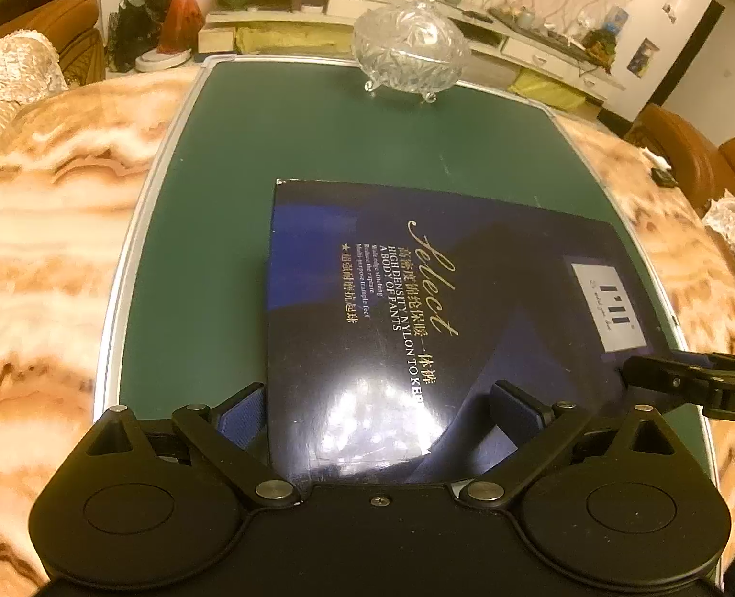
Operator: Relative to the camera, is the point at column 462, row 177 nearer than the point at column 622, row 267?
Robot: no
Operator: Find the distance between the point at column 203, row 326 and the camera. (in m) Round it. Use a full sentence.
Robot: The z-distance from the camera to the point at column 203, row 326 is 0.21 metres.
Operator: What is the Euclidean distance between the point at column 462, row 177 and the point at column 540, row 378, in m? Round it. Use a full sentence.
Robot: The straight-line distance between the point at column 462, row 177 and the point at column 540, row 378 is 0.25 metres.
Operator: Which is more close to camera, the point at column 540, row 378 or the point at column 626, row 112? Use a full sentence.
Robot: Depth-wise, of the point at column 540, row 378 and the point at column 626, row 112, the nearer is the point at column 540, row 378.
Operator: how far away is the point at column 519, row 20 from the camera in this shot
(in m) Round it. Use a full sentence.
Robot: The camera is separated from the point at column 519, row 20 by 1.29 metres.
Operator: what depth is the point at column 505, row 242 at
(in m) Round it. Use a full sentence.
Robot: The photo places the point at column 505, row 242 at a depth of 0.20 metres.
